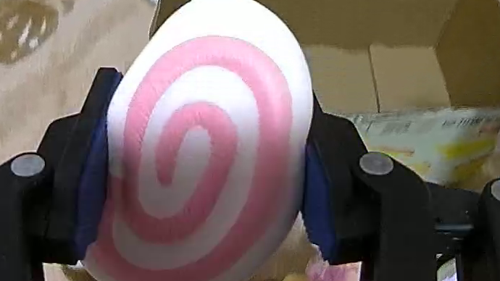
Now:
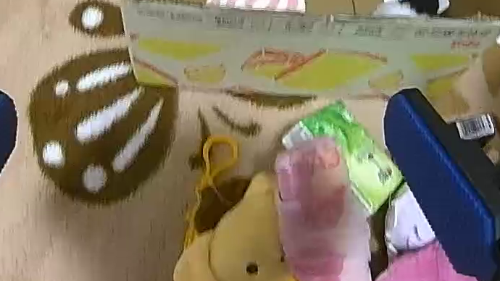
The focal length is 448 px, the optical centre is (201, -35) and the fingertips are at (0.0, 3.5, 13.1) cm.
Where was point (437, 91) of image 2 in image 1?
[463, 175]
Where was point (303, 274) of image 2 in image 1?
out of view
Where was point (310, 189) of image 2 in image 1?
out of view
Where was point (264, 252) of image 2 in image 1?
out of view
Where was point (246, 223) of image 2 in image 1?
out of view
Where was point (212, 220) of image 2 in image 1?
out of view
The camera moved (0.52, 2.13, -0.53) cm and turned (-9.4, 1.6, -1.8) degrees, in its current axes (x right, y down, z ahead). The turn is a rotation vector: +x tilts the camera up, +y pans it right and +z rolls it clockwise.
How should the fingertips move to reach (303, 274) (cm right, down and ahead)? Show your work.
Match in image 1: out of view, so can't triangulate
Depth by eye ~ 19.3 cm
Right of the camera ~ 5.5 cm
Down from the camera ~ 16.6 cm
Offset = (right, down, depth) - fingertips = (5.5, 16.6, 19.3) - (0.0, 3.5, 13.1) = (5.5, 13.1, 6.2) cm
Is that point where the fingertips would close? no
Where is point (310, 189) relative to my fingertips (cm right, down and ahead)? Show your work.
Match in image 1: out of view, so can't triangulate
Depth by eye ~ 20.8 cm
Right of the camera ~ 5.7 cm
Down from the camera ~ 11.7 cm
Offset = (right, down, depth) - fingertips = (5.7, 11.7, 20.8) - (0.0, 3.5, 13.1) = (5.7, 8.2, 7.7) cm
Is that point where the fingertips would close? no
